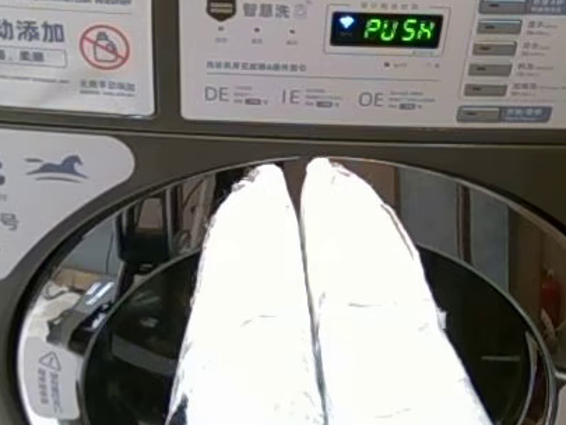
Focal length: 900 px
Query: In the actual world, the spot at (49, 81) is how far from the spot at (412, 0)?
[A] 241 mm [B] 731 mm [C] 420 mm
Result: A
Query: Depth to the spot at (49, 81), please.
[A] 1098 mm [B] 2010 mm [C] 328 mm [D] 600 mm
Result: D
Query: What distance is the spot at (517, 273) from the camera at?
[A] 716 mm [B] 1281 mm [C] 2291 mm
Result: A
Query: Which object lies further away from the lens, the spot at (2, 375) or the spot at (150, 71)?
[A] the spot at (2, 375) [B] the spot at (150, 71)
Result: A
